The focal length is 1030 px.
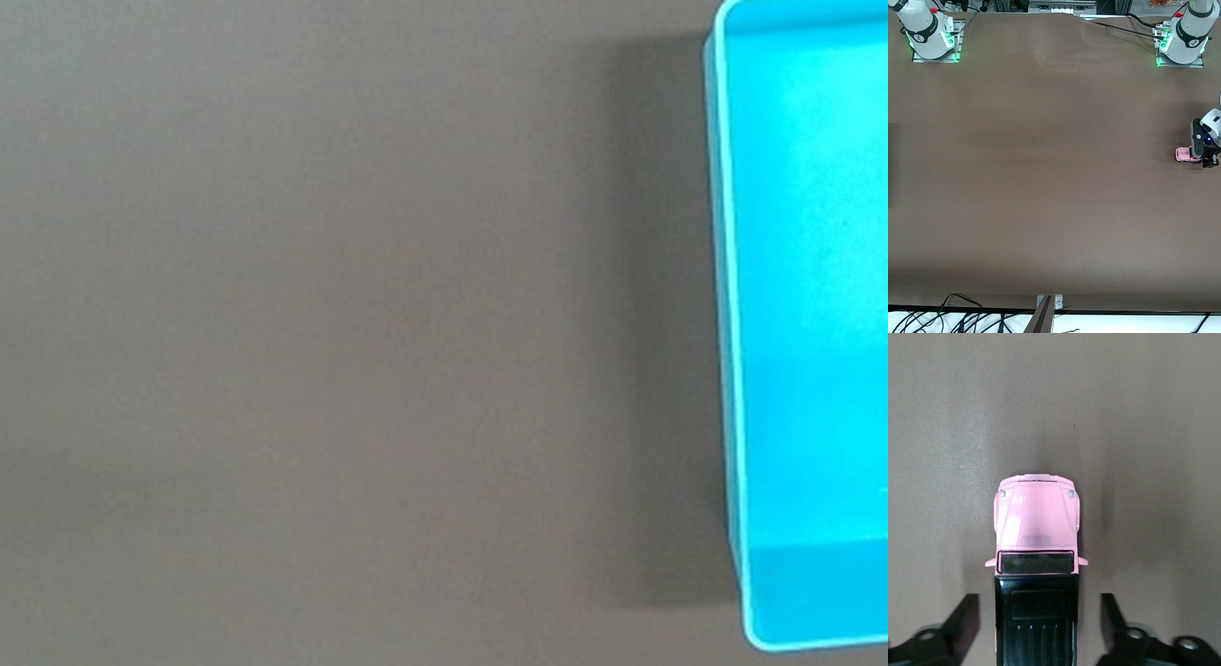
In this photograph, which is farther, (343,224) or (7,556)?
(7,556)

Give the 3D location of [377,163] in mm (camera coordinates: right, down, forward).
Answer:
(-36, -94, 575)

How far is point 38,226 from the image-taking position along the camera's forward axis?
0.603 meters

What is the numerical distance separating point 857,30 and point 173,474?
46.5 centimetres

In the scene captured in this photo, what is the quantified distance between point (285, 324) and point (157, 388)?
0.285ft

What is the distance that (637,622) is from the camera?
0.619 m

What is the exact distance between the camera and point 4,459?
25.07 inches

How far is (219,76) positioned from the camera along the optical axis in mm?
574

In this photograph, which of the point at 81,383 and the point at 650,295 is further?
the point at 81,383

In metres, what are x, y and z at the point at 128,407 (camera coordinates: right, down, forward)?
(-0.185, 0.044, 0.621)

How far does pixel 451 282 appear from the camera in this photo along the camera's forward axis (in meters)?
0.586

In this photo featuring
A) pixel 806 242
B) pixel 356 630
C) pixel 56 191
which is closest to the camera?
pixel 806 242

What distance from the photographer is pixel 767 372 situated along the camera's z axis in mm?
579

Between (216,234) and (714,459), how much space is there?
315mm

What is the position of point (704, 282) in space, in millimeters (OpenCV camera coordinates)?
(147, -28, 571)

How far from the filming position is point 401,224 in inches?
22.89

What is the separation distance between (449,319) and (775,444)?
8.02 inches

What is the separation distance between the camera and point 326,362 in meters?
0.603

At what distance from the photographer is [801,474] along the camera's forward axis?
59.0cm

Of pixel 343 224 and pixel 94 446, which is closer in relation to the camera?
pixel 343 224

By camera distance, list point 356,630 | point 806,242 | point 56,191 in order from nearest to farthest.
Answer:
point 806,242 → point 56,191 → point 356,630

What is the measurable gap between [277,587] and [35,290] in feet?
0.743

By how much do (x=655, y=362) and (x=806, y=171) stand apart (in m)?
0.135
